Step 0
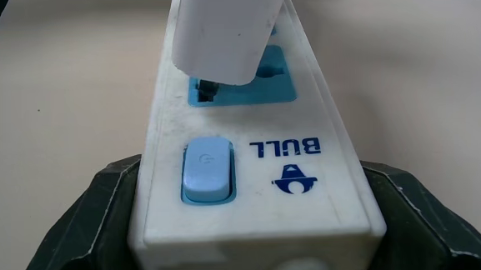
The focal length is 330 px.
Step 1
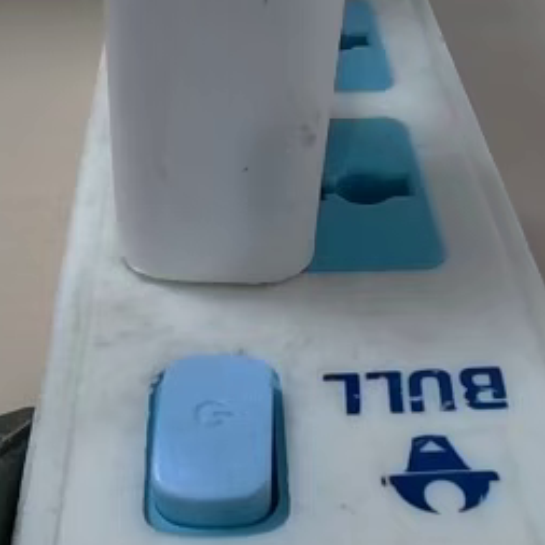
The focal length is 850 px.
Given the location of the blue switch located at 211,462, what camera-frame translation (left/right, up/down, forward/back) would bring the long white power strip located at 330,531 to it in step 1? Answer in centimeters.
1.0 cm to the left, 0.6 cm up, 0.1 cm forward.
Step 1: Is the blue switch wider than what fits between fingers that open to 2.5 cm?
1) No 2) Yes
1
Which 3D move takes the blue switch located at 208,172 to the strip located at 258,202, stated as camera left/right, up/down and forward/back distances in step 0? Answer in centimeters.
1.1 cm to the right, 0.6 cm down, 0.2 cm back.
